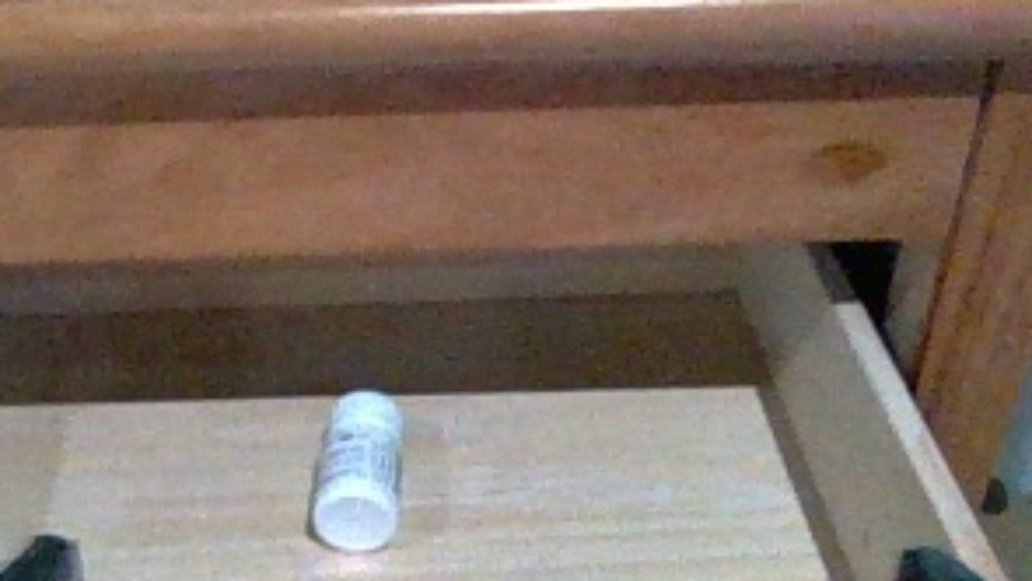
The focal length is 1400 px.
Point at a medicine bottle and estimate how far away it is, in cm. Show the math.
Position in the image: (358, 467)
Edge pixels: (350, 554), (366, 391)
Size in the image = √((366 - 350)² + (554 - 391)²) = 164 px
Real size ≈ 6.2 cm
Depth = focal length · real size / size in the image = 1400 · 6.2 / 164 = 52.9 cm
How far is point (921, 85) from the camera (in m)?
0.414
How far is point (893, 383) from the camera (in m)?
0.455
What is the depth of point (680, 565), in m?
0.477
